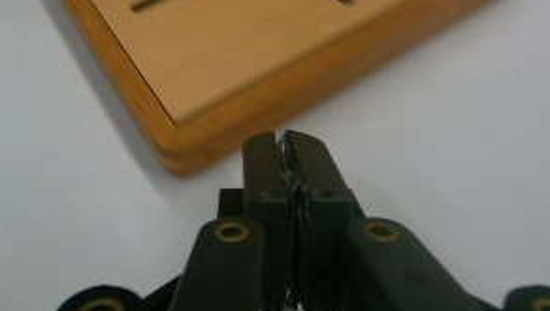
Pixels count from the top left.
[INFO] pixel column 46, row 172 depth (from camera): 13.6 cm
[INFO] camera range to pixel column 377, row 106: 15.5 cm
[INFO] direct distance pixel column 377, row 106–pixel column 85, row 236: 11.1 cm
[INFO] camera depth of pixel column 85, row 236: 12.6 cm
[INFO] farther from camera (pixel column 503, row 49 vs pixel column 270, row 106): Pixel column 503, row 49
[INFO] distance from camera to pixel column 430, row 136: 14.9 cm
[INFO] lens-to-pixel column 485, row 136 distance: 15.0 cm
